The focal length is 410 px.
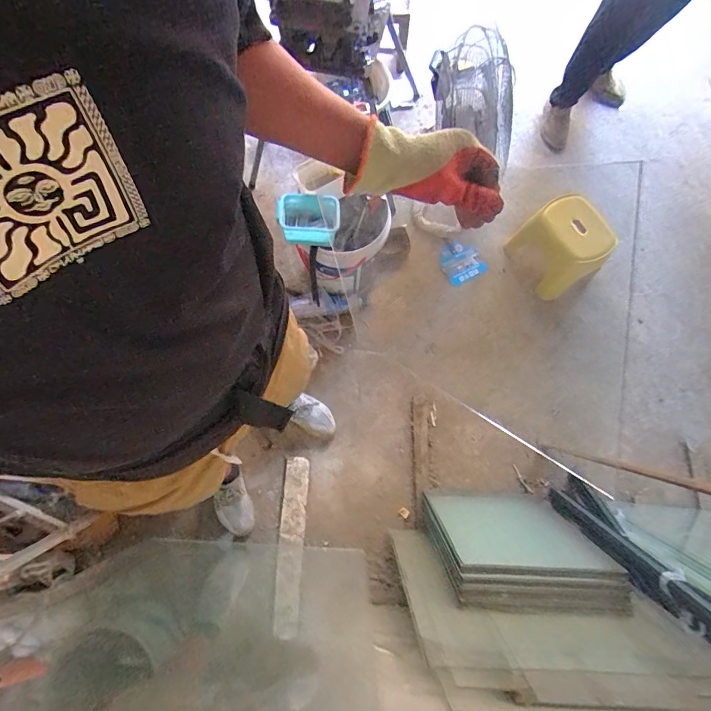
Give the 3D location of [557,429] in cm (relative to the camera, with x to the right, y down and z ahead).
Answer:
(70.2, 25.8, 144.5)

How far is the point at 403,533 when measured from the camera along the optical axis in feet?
4.501

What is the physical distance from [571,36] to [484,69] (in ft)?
3.319

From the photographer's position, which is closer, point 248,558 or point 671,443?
point 248,558

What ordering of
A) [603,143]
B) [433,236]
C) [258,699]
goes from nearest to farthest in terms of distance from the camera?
[258,699], [433,236], [603,143]

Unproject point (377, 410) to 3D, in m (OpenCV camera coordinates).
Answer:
(0.079, 0.201, 1.511)

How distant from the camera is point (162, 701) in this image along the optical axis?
3.769 feet

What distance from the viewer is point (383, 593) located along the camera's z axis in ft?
4.260

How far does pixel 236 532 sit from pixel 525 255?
148.7cm

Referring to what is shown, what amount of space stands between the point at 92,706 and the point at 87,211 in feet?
4.811

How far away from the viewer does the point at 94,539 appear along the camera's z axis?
132.6 centimetres

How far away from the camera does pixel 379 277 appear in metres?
1.644

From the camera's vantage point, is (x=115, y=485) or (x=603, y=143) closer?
(x=115, y=485)

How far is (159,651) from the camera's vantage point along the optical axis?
1.209 metres

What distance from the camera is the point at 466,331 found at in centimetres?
162.6

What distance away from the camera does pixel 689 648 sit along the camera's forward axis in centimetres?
87.6

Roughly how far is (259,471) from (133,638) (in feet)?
1.901

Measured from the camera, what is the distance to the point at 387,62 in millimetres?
1939

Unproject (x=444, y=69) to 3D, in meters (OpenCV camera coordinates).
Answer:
(0.305, -0.978, 1.421)

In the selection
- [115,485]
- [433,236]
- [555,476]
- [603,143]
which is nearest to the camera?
[115,485]

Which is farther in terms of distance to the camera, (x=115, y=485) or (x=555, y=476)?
(x=555, y=476)

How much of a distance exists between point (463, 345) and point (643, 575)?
87.2 cm

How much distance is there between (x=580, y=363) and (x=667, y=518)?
2.021 ft
